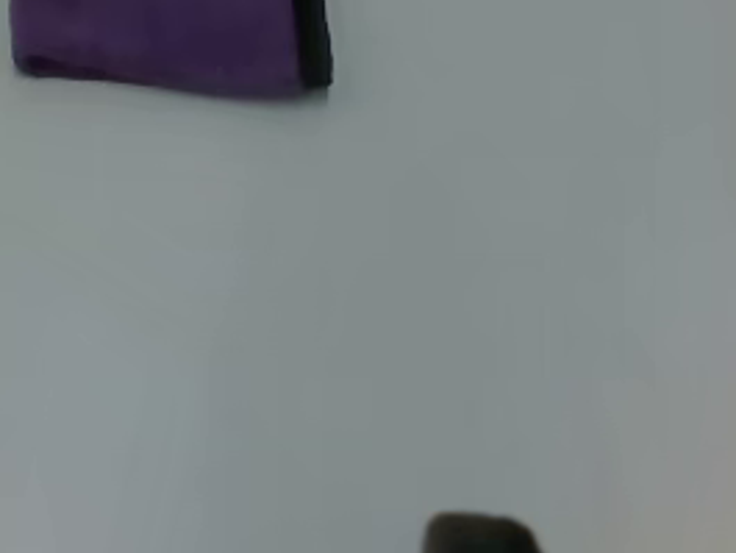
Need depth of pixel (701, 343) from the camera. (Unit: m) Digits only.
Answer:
0.567
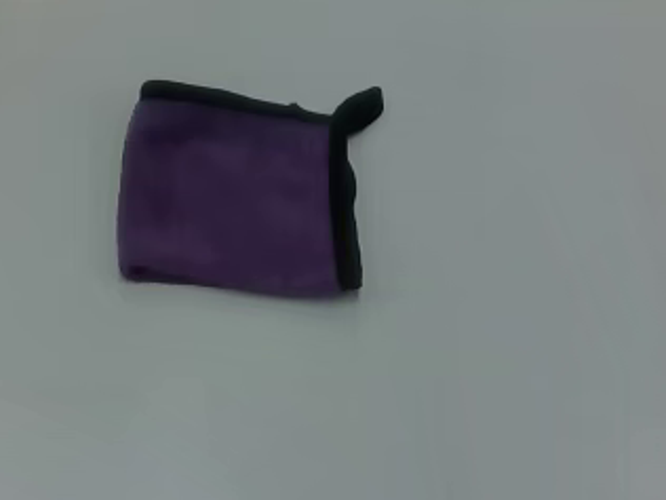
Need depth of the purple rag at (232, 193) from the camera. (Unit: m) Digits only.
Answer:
0.608
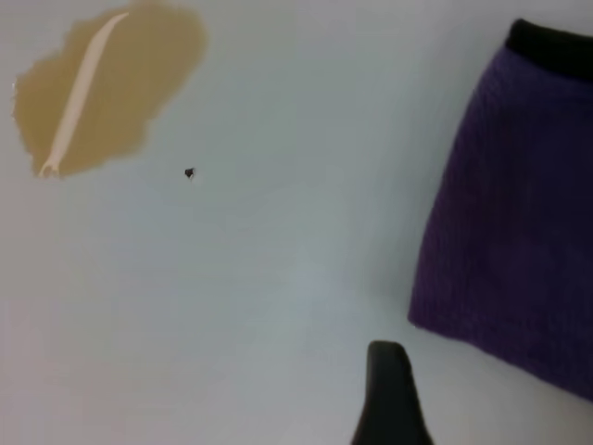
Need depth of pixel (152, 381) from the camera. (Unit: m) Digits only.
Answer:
0.239
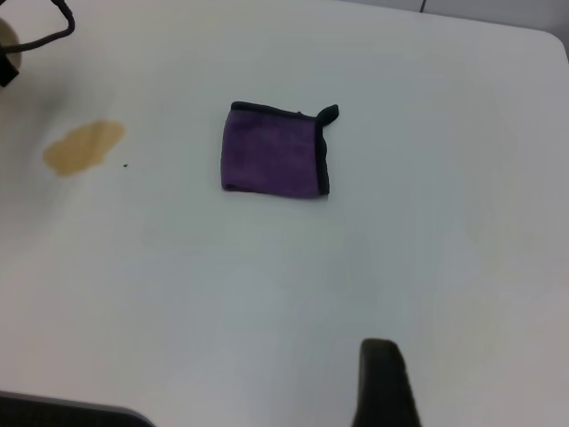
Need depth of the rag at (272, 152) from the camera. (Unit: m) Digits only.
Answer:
0.607
